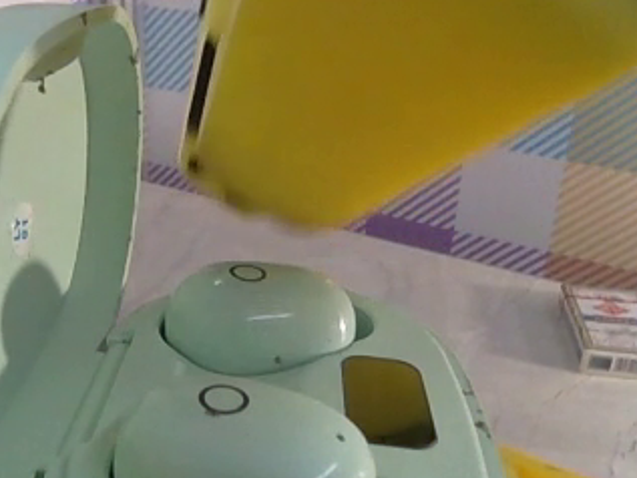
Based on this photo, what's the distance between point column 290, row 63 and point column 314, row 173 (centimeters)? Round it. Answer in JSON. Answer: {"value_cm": 1}
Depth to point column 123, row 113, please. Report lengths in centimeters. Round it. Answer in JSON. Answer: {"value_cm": 9}
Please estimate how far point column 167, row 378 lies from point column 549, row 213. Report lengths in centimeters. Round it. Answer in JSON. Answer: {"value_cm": 68}
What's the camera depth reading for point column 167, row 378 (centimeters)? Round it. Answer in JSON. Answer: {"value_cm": 8}
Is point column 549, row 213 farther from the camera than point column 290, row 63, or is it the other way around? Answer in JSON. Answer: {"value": "point column 549, row 213"}
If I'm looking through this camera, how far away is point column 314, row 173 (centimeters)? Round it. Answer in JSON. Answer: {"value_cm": 7}
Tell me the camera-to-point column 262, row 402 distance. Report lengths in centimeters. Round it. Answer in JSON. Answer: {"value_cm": 6}
